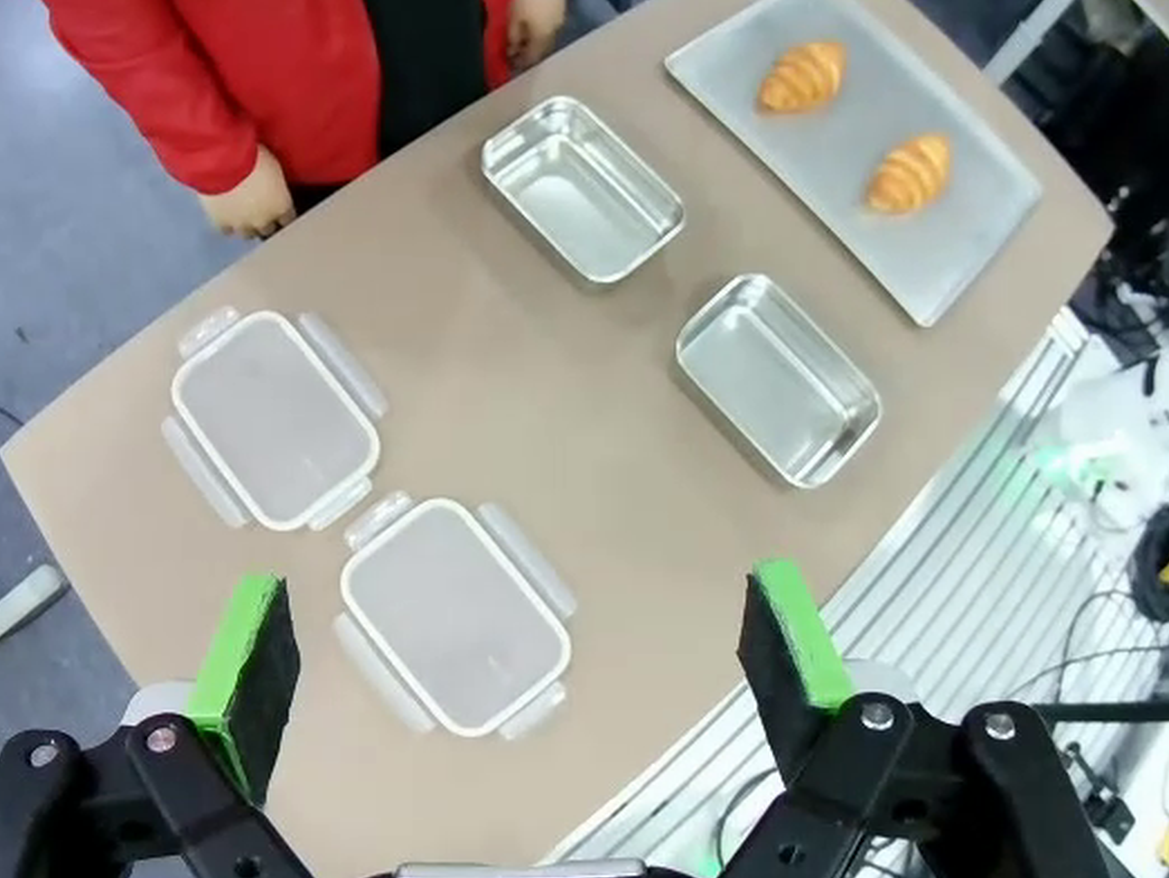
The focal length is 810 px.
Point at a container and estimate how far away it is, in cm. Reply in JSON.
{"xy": [581, 193], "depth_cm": 79.6}
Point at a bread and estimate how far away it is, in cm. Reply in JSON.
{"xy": [805, 77], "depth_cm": 82.7}
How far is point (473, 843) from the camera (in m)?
0.604
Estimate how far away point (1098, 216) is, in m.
0.864
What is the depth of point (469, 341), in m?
0.741
